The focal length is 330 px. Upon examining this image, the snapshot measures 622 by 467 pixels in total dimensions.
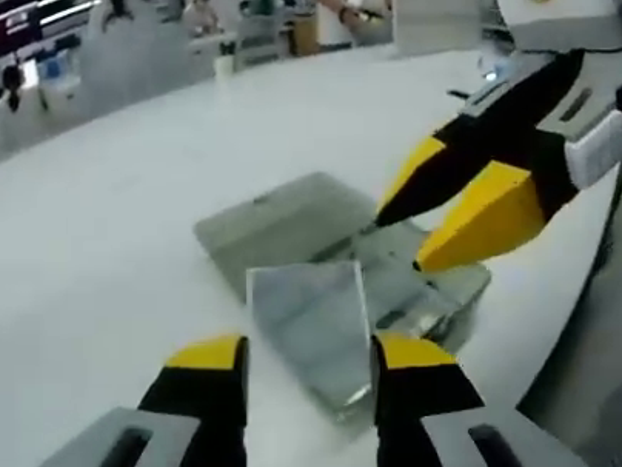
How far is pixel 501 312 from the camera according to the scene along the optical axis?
0.254m

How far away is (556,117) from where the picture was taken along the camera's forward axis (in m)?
0.092

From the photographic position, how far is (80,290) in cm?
31.1

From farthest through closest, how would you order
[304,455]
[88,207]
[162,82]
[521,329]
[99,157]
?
[162,82], [99,157], [88,207], [521,329], [304,455]

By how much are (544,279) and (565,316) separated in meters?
0.050

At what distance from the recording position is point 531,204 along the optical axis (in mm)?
93

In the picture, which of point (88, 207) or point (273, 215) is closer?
point (273, 215)

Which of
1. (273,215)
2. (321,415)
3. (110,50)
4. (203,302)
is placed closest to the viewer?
(321,415)

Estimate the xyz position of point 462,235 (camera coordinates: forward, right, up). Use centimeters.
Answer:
(10.1, 5.0, -0.1)

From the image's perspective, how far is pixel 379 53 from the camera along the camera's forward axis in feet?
4.035

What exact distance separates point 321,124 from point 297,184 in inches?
11.05

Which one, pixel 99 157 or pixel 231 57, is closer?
pixel 99 157

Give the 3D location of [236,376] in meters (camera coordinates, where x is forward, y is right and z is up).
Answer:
(0.084, -0.020, -0.041)

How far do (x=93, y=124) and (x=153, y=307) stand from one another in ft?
2.946

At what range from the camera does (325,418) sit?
0.679 ft

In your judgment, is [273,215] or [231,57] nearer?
[273,215]

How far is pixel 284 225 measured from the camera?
33.4 cm

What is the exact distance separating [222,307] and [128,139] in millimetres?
588

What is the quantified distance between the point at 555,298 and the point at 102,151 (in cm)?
85.8

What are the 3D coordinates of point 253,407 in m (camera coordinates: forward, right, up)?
(0.216, -0.041, -0.130)

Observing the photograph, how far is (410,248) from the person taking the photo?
0.268m

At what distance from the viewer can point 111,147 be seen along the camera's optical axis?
648 millimetres

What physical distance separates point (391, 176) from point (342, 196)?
0.122 metres
